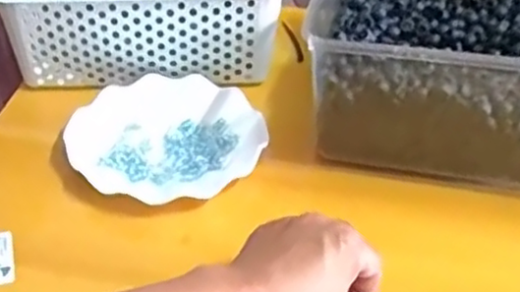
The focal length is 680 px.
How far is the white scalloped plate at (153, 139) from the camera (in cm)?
67.3
